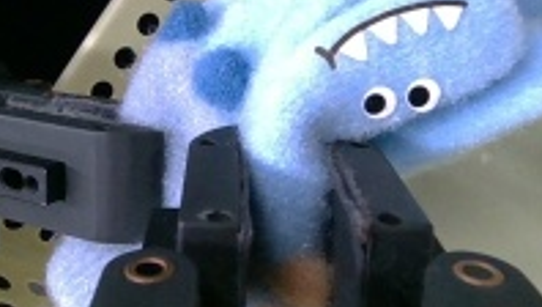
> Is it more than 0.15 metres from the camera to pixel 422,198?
Yes
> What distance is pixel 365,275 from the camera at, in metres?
0.073
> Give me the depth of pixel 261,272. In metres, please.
0.088
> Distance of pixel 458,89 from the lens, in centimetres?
8.8
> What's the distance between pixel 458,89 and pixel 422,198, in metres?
0.117
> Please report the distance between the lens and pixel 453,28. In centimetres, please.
8.5
